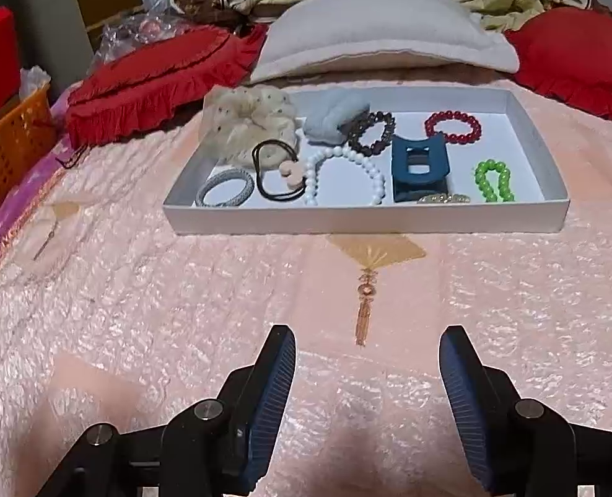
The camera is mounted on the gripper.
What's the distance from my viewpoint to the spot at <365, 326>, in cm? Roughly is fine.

24 centimeters.

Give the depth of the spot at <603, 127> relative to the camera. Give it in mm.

I'd estimate 345 millimeters.

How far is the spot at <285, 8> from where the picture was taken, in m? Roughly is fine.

It's roughly 0.82 meters from the lens.

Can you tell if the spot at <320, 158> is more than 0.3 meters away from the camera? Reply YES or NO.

YES

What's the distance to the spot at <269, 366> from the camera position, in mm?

99 millimeters from the camera.

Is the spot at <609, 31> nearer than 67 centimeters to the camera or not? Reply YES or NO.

YES

